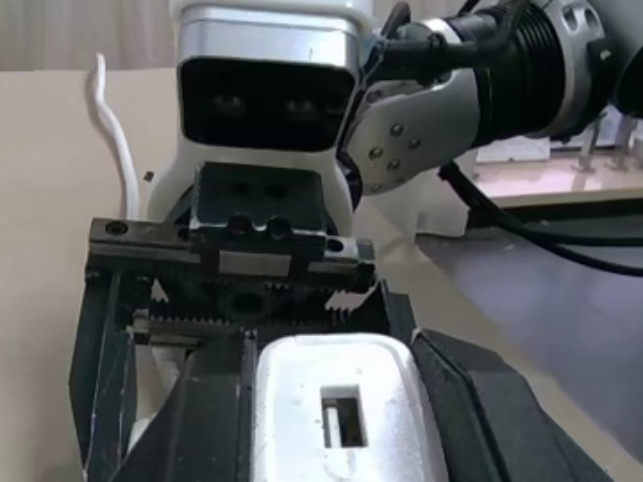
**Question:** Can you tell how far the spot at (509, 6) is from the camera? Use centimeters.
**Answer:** 30.7 centimeters

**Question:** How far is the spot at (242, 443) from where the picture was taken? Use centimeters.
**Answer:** 7.1 centimeters

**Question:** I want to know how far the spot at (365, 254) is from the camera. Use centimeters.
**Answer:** 18.8 centimeters

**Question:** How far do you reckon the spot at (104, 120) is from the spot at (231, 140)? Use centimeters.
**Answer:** 33.5 centimeters

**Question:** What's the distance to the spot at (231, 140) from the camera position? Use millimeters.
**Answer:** 191 millimeters

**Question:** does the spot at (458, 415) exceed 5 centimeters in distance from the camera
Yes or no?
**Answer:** yes

